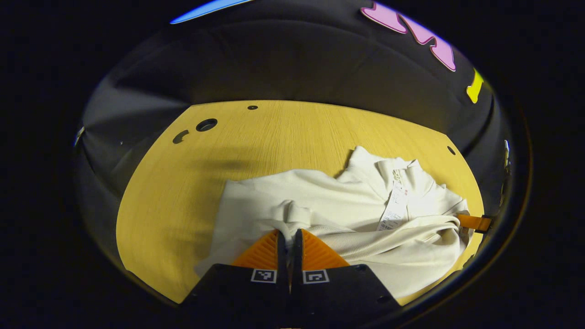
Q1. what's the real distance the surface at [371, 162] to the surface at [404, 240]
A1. roughly 15.7 centimeters

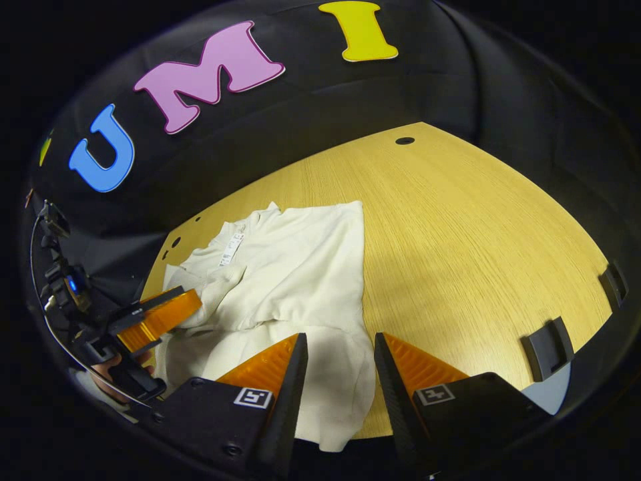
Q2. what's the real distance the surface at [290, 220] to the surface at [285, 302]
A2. roughly 21.3 centimeters

